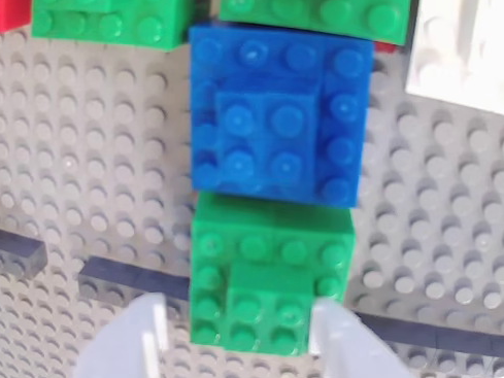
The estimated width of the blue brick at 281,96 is 31 mm.
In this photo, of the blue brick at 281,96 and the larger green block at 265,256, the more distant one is the larger green block.
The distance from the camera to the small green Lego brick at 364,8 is 88 mm.
